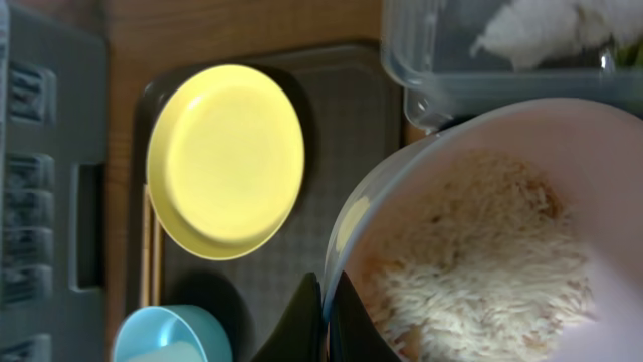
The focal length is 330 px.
Query: Is the white tissue at 544,24 in excess of 10 centimetres from the lens?
Result: Yes.
Query: More than 20 centimetres between the camera and the spot at pixel 242,56?
Result: Yes.
Query: What's the depth to the spot at pixel 225,37? A rough figure will do. Write numbers in words.
Result: Thirty-five centimetres.
Query: Who's farther from the camera here, the spot at pixel 289,293 or the spot at pixel 157,119?
Result: The spot at pixel 157,119.
Query: Let me check the distance from the spot at pixel 157,119 to the spot at pixel 225,37. A rough figure will do. Write numbers in words.
Result: Twelve centimetres.
Query: Is the distance from the camera to the spot at pixel 81,35 smaller than the distance from the camera to the spot at pixel 223,132?
Result: No.
Query: What's the camera's distance to the spot at pixel 331,296? A rough figure will do. Write numbers in words.
Result: Eight centimetres.
